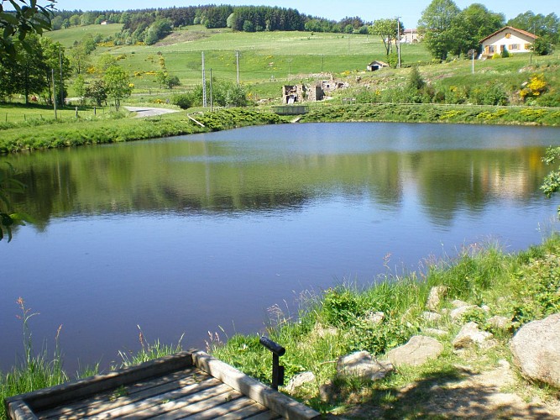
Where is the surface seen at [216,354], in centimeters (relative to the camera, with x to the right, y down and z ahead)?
(-78, 177, 771)

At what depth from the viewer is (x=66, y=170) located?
90.5ft

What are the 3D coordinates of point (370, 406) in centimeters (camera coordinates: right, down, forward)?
(80, 174, 556)

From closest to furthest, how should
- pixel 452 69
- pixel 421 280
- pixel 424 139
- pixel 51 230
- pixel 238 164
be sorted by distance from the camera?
pixel 421 280
pixel 51 230
pixel 238 164
pixel 424 139
pixel 452 69

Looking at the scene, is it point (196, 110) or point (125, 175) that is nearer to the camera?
point (125, 175)

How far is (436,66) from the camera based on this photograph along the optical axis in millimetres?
74125

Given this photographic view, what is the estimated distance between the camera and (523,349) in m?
5.57

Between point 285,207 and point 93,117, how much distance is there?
3445 centimetres

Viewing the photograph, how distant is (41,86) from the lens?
191 ft

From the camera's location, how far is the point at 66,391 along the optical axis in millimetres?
5445

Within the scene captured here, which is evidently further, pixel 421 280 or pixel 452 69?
pixel 452 69

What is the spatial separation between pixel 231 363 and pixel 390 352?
1797 millimetres

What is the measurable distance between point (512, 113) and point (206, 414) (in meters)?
52.5

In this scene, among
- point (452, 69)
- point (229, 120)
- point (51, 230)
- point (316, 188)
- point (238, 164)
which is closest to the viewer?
point (51, 230)

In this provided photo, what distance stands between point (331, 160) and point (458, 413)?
2503 centimetres

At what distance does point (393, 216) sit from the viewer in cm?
1712

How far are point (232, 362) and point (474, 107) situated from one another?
54.5m

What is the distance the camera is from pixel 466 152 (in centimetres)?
3216

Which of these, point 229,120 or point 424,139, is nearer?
point 424,139

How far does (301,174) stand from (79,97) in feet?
171

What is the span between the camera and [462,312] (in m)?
7.94

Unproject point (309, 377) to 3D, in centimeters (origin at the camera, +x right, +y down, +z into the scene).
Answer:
(31, 174, 655)

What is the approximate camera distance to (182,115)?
5303 centimetres
